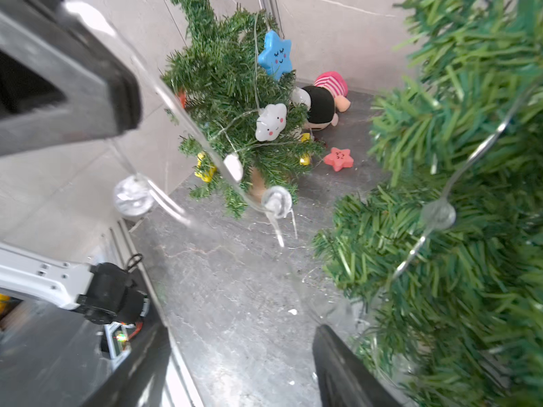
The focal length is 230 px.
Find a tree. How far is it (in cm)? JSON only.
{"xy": [211, 72], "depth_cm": 31.9}
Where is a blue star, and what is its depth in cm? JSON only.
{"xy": [275, 61], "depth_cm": 32.1}
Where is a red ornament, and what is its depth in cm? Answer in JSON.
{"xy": [338, 158], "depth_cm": 49.4}
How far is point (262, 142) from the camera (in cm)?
34.4
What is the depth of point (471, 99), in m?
0.10
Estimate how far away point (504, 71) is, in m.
0.09
